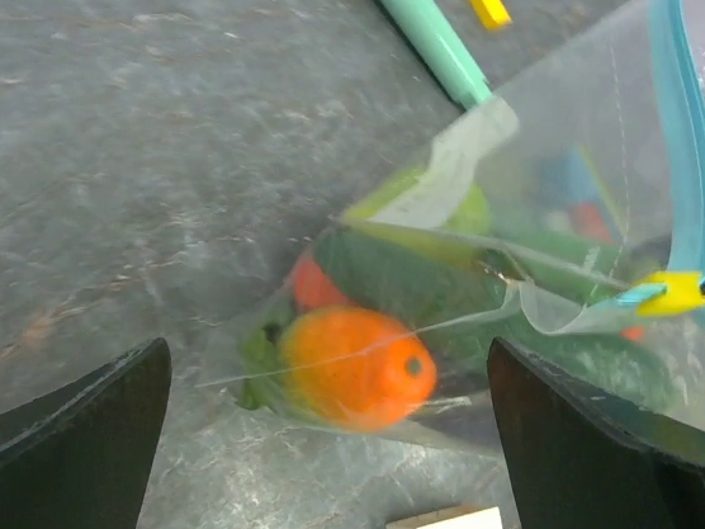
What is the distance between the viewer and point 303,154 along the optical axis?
382mm

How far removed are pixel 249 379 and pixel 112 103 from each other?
0.598 feet

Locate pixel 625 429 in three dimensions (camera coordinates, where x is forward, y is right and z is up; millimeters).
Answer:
(84, 42, -25)

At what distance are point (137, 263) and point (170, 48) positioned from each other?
0.489 feet

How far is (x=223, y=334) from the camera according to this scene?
1.027 ft

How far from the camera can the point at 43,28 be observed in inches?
12.42

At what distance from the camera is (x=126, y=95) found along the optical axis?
12.94 inches

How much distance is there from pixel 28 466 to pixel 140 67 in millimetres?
315

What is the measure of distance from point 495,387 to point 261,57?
322 millimetres

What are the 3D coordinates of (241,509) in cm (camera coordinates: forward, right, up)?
(28.8, -6.0, -13.2)

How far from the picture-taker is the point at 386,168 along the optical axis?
0.417m

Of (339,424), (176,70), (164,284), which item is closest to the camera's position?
(339,424)

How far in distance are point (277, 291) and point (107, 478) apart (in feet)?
0.766

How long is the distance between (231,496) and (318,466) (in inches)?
2.15

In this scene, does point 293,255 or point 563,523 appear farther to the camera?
point 293,255

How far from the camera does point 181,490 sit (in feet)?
0.907

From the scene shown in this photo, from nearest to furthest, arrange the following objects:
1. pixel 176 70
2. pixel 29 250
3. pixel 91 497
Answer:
pixel 91 497 → pixel 29 250 → pixel 176 70

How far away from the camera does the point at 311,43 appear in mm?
418

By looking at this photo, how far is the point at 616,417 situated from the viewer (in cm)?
8.9

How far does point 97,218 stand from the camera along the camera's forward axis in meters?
0.297

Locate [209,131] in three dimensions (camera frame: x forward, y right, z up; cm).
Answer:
(35.0, -9.2, 8.5)

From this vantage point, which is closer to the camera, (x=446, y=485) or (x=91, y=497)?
(x=91, y=497)

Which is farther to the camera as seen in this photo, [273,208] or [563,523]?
[273,208]
